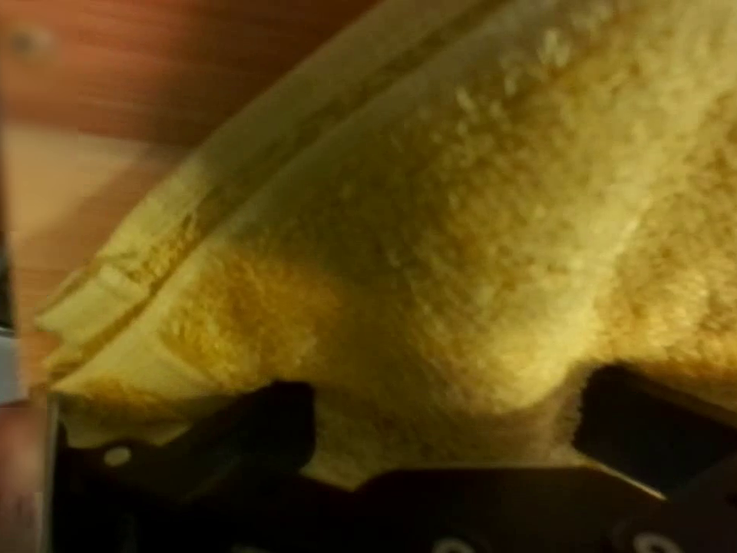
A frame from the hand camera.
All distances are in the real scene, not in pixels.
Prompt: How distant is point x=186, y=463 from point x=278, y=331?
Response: 1.2in.

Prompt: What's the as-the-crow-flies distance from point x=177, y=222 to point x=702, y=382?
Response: 4.4in.

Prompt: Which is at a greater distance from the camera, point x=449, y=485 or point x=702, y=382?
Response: Point x=702, y=382.

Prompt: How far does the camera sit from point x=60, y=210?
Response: 4.0in.

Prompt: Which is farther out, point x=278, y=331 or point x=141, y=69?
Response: Point x=278, y=331.

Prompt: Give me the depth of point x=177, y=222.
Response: 4.1in.

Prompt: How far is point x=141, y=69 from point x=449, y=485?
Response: 3.3in.

